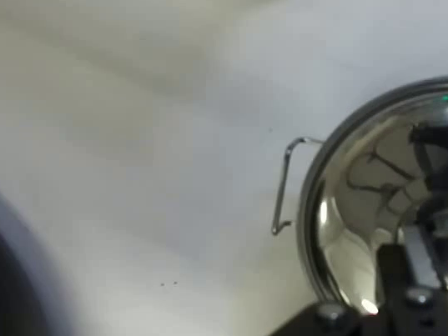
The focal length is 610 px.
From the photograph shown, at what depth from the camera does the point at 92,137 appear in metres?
0.256

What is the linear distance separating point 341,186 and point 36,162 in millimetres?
139

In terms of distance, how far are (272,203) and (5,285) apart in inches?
4.62

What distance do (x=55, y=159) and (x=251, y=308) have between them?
10.1cm

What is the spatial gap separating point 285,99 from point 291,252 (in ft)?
0.209

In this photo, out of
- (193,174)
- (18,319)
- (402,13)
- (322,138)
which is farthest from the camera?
(18,319)

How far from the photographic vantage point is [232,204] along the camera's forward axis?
249mm

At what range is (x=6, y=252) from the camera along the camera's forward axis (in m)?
0.281

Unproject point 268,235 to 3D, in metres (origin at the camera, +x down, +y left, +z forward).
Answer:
(0.028, -0.018, 0.249)

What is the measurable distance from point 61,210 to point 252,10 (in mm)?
118

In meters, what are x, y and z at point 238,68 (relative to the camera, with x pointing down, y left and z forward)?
(-0.036, -0.006, 0.229)

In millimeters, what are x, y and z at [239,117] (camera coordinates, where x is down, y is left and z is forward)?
(-19, -6, 235)

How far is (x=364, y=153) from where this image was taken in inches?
6.99

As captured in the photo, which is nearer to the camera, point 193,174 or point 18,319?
point 193,174

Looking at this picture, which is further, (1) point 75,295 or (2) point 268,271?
(1) point 75,295

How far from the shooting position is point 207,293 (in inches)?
10.48

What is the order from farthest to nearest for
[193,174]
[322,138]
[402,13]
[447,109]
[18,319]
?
[18,319], [193,174], [322,138], [402,13], [447,109]

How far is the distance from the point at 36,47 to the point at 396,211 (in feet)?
0.495

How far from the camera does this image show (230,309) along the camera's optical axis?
26.6 cm

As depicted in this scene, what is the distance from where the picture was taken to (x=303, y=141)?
23.0cm

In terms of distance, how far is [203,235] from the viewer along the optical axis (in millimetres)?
257

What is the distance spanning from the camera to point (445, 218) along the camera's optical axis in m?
0.164
